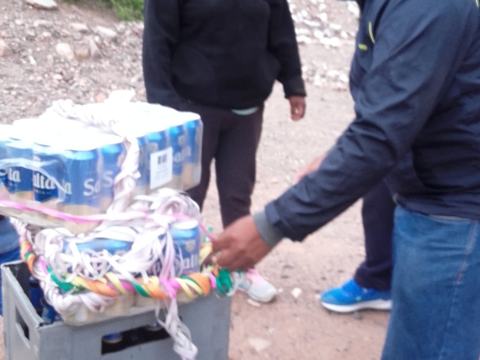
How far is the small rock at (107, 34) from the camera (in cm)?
774.2
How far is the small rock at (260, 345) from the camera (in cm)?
324.0
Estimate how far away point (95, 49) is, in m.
7.26
